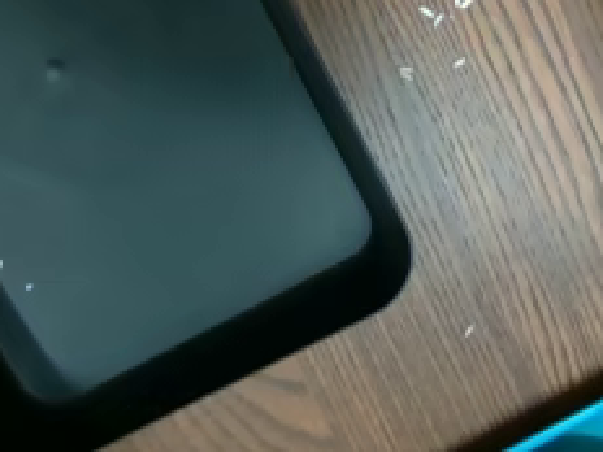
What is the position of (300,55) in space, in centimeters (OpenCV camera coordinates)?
(-0.1, -6.7, 33.1)

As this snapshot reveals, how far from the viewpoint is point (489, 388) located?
0.376 m

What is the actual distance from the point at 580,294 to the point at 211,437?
0.565ft

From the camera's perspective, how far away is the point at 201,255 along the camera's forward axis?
35.0cm

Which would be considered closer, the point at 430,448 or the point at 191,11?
the point at 191,11

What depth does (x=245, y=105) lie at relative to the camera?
1.097 ft

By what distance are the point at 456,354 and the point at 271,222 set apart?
0.330ft

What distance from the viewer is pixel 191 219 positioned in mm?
346

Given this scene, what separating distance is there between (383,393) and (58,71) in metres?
0.193

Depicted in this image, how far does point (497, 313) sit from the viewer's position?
36.6 cm

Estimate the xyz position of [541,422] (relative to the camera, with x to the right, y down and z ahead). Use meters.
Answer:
(0.108, 0.088, 0.382)

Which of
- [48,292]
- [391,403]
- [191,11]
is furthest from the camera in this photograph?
[391,403]

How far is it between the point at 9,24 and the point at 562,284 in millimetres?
250

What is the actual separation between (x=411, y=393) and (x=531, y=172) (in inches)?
4.30

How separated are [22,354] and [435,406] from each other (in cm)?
18.0

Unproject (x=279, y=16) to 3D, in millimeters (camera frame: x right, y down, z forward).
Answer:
(-9, -82, 326)

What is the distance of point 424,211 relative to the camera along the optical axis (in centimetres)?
35.2

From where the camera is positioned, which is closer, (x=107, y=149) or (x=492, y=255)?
(x=107, y=149)

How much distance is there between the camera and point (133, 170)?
33.9cm

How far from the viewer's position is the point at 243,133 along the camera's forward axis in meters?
0.337

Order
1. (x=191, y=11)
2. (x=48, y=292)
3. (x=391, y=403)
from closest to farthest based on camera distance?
(x=191, y=11) → (x=48, y=292) → (x=391, y=403)

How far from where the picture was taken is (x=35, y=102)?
33.0 cm

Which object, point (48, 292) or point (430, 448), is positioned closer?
point (48, 292)
